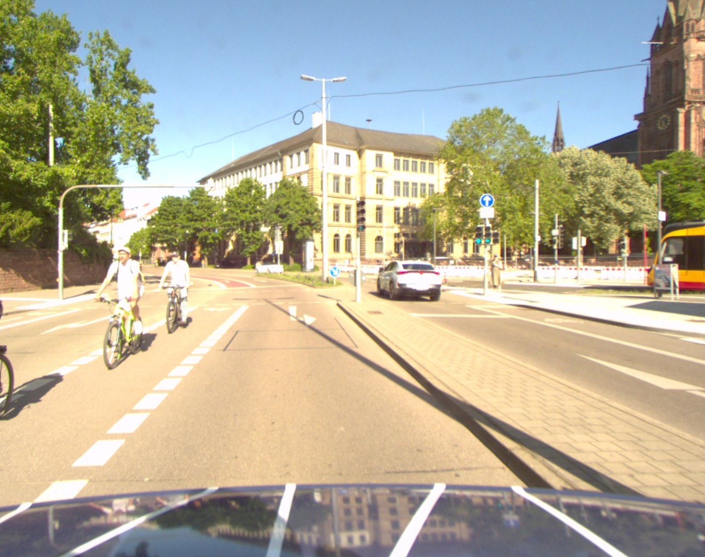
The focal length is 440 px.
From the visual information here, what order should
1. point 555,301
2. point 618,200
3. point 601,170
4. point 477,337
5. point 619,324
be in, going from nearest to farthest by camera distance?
point 477,337 → point 619,324 → point 555,301 → point 618,200 → point 601,170

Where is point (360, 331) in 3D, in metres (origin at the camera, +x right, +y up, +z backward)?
(0.08, -1.18, -10.04)

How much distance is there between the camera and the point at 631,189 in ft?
192

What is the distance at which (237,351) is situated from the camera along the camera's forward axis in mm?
8119

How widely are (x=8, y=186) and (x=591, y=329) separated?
78.0 feet

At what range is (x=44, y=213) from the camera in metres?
24.7

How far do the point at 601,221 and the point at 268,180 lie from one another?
48.8m

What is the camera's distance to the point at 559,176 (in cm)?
5409

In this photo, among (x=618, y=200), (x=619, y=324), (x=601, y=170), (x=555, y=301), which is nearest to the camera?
(x=619, y=324)

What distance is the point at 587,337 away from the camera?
1050cm

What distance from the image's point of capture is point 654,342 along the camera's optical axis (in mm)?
10125

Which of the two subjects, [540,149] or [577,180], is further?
[577,180]

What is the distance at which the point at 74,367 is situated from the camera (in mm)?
6808

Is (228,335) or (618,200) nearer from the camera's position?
(228,335)

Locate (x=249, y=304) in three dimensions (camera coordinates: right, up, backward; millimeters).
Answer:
(-4124, -1016, -16704)

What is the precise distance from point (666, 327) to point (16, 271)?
26.7 metres

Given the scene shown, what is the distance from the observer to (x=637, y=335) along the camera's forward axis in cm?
1109

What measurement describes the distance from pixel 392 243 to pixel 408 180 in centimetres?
1142

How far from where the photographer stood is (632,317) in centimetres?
1400

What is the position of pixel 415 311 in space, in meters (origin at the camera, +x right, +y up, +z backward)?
(1.91, -1.06, -15.05)

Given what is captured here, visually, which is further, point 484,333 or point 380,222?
point 380,222

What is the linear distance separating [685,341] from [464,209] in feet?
161

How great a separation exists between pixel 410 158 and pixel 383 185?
738cm
